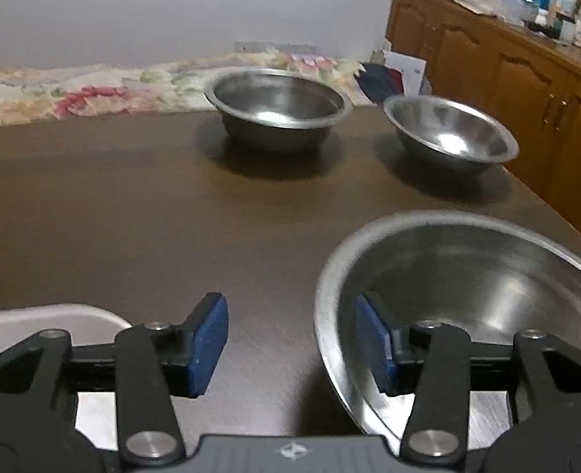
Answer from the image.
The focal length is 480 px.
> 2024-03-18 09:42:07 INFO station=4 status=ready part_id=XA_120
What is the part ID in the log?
The part ID is XA_120.
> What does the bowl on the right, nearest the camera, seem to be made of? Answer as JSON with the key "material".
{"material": "metal"}
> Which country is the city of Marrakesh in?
Marrakesh is in Morocco.
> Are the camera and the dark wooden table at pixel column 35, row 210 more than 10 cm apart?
Yep
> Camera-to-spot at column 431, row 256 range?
23.9 cm from the camera.
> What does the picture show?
It shows a gripper's view of silver bowls on a dark brown table, with a floral cloth and wooden cabinets behind.
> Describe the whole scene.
Three shiny silver bowls sit on a dark brown tabletop, with the edge of a white rounded object at the lower left. Black gripper fingers reach in from the bottom of the view. Behind the table are a floral cloth and brown wooden cabinets.
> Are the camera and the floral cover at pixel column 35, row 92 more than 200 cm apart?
Nope
